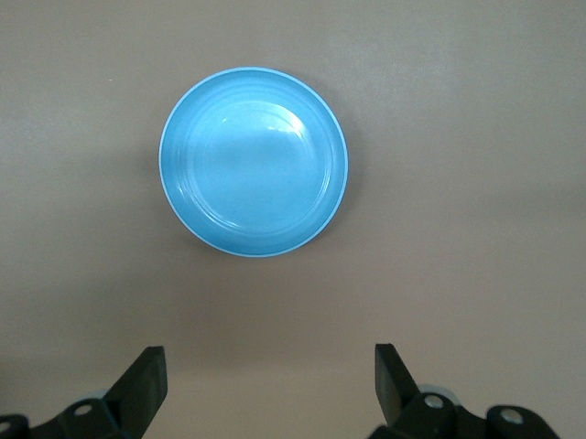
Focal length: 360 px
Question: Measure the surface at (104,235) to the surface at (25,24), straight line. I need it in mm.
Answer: 232 mm.

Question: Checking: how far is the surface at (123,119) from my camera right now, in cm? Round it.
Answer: 38 cm.

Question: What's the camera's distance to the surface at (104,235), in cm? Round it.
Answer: 42 cm.

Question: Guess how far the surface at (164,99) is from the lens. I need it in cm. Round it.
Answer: 38 cm.

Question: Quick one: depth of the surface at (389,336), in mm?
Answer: 446 mm.

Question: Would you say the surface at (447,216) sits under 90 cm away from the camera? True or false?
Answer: True.

